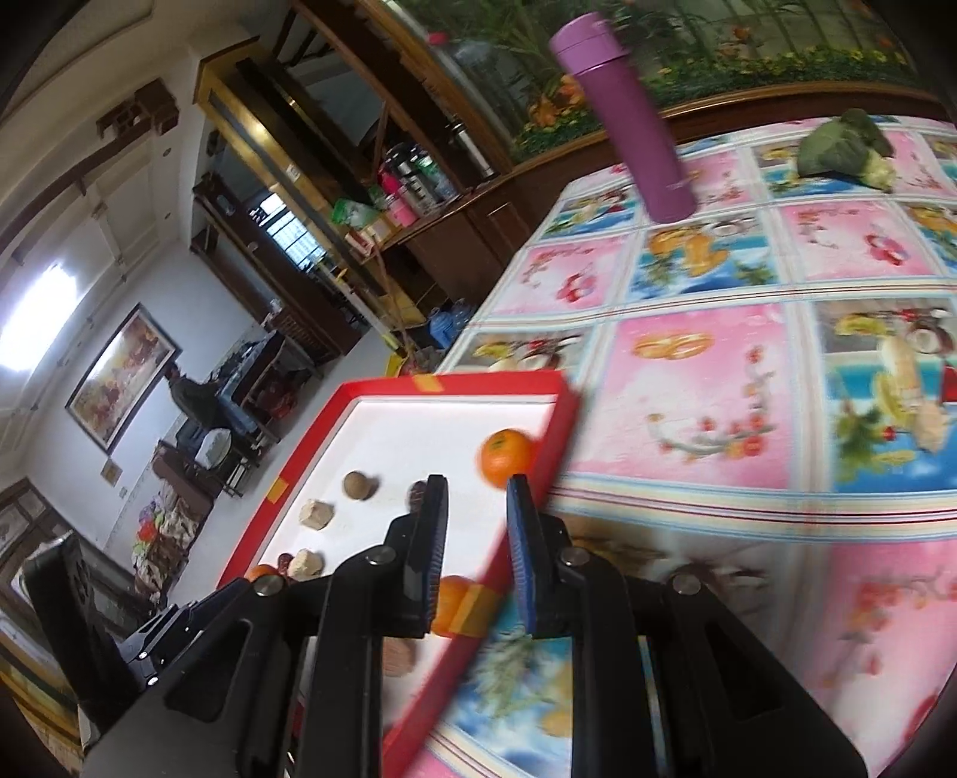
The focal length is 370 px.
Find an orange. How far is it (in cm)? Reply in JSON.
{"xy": [506, 455], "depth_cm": 18.7}
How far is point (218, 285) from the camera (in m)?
3.925
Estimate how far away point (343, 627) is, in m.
0.054
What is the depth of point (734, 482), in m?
0.131
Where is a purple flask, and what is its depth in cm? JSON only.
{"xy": [666, 179], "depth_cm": 27.4}
